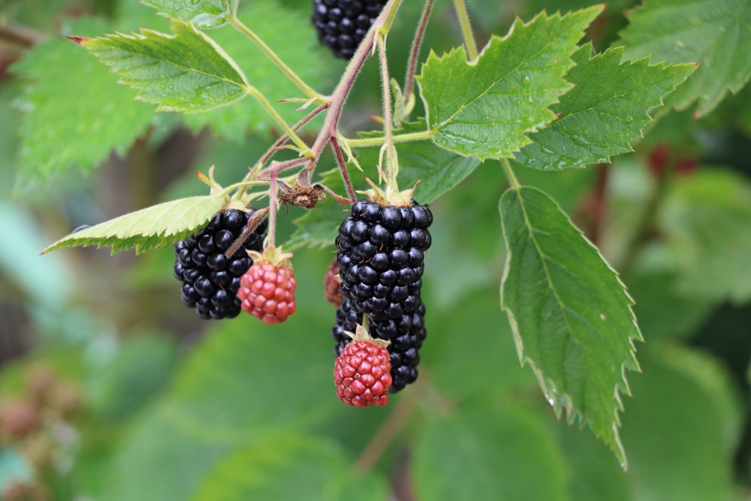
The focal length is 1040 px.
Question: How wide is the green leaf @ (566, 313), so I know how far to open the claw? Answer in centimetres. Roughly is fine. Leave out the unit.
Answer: 3

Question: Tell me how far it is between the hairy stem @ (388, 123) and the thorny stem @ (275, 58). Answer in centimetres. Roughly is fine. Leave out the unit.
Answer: 3

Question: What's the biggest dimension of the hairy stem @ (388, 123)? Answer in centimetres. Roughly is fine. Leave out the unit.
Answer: 3

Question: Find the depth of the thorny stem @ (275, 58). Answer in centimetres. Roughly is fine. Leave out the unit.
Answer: 24

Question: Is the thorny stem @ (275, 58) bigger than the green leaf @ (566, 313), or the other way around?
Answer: green leaf

